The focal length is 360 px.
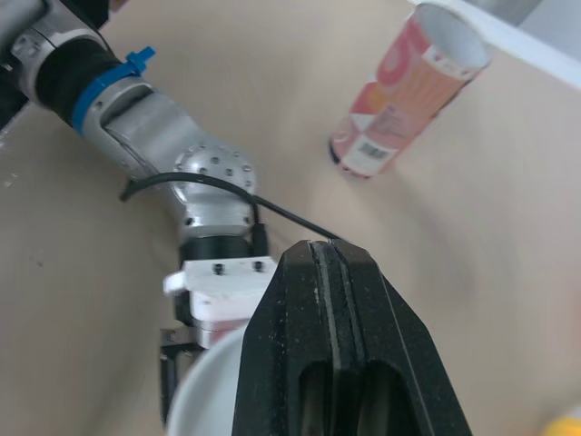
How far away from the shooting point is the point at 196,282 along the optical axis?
0.609 ft

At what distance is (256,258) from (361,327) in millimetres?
148

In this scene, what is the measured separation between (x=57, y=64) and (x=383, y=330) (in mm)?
277

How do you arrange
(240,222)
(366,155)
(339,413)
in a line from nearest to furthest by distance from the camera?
1. (339,413)
2. (240,222)
3. (366,155)

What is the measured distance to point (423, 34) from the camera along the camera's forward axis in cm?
23.8

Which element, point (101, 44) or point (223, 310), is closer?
point (223, 310)

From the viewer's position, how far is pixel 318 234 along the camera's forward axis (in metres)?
0.308

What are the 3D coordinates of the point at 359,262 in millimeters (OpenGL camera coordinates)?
(14, -9, -76)

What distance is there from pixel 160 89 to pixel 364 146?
0.187 meters

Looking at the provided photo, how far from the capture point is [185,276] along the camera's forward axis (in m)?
0.190

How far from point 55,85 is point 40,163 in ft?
0.180

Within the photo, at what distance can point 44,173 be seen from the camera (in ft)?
0.809

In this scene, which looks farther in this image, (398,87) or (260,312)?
(398,87)

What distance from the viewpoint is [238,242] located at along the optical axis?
238 mm

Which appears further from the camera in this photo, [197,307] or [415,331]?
[197,307]

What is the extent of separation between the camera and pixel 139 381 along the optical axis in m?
0.215

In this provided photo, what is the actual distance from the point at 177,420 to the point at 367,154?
0.898 feet

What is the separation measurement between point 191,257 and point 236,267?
0.044 meters

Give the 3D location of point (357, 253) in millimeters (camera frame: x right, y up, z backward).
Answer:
(14, -8, -79)

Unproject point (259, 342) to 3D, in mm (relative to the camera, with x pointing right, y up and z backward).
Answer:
(-6, -22, -63)

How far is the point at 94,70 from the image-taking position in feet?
0.785

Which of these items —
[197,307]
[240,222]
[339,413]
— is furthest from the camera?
[240,222]

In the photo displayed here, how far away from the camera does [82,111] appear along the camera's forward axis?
239 mm
